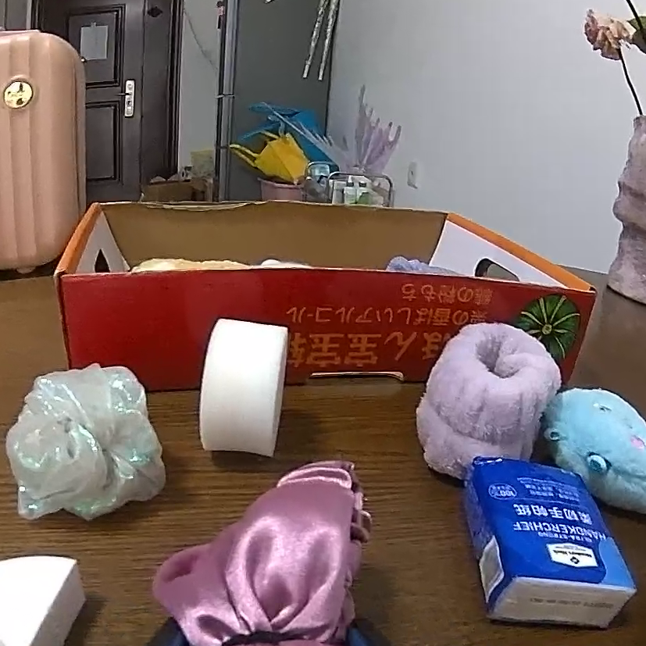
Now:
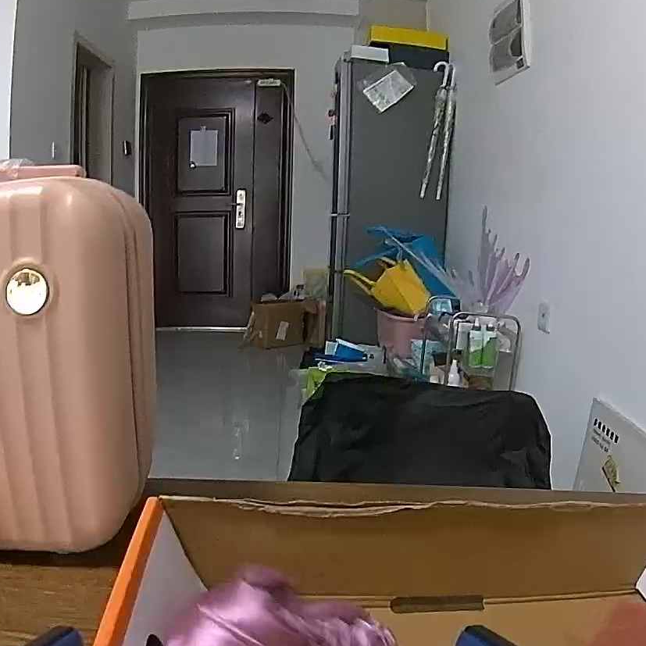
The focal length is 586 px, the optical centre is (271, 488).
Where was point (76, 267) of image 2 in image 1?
[50, 80]
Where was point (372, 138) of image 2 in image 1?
[258, 27]
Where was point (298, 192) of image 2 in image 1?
[185, 80]
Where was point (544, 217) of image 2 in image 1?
[414, 89]
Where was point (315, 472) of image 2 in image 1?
hidden
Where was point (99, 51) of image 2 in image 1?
out of view
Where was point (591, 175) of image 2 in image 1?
[455, 51]
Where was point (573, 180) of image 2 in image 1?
[440, 56]
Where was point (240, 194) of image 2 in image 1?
[129, 84]
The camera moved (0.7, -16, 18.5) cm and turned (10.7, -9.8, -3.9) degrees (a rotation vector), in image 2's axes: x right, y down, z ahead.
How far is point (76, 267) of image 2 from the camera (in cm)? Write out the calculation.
Same point in image 1: (50, 80)
Lens distortion: too large to triangulate
Depth ≈ 27.3 cm
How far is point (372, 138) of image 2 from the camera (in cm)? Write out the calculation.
Same point in image 1: (258, 27)
Lens distortion: too large to triangulate
Depth ≈ 236.4 cm
